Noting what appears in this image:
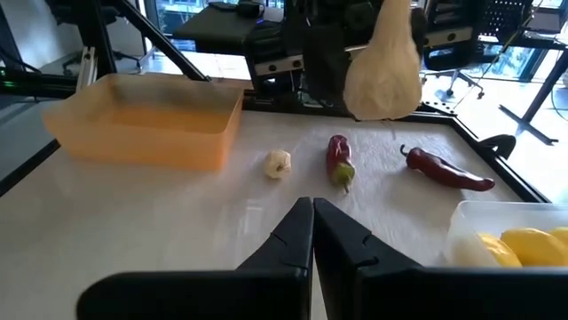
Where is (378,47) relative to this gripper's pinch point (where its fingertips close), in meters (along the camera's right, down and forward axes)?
(0.037, -0.078, 0.042)

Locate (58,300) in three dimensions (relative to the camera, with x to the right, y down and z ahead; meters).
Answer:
(-0.211, 0.128, 0.259)

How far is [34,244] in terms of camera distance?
0.995ft

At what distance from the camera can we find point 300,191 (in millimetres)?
415

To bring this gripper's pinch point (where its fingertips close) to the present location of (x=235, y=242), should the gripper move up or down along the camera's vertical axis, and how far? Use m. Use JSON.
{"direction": "down", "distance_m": 0.075}

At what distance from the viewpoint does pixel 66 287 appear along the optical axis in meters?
0.270

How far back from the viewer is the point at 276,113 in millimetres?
618

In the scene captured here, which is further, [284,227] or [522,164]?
[522,164]

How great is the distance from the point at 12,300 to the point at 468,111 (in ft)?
11.626

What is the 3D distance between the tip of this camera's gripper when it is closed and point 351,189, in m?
0.329

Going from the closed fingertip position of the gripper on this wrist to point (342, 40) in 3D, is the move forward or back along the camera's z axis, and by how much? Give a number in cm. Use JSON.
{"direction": "forward", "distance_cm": 9.9}

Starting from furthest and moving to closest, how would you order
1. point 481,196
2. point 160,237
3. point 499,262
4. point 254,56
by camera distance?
point 481,196 → point 160,237 → point 499,262 → point 254,56

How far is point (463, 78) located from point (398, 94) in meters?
3.943

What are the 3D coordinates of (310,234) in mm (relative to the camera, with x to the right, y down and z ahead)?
(5, 19, 74)

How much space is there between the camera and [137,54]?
3085 millimetres

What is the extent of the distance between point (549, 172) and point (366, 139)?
2.439 m

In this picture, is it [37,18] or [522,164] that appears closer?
[522,164]

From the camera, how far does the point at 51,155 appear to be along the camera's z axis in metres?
0.430

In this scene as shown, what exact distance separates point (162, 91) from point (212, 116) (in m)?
0.107

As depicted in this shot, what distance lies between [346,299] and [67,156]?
50.7cm

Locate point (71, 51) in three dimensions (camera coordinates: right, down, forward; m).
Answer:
(-2.291, -1.153, 2.985)

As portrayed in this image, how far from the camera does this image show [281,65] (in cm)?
23.4

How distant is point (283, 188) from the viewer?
415mm

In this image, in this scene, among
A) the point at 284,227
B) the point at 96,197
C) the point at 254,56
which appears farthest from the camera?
the point at 96,197

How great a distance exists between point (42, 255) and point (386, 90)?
366mm

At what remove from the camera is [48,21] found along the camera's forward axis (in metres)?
2.660

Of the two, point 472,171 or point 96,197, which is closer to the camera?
point 96,197
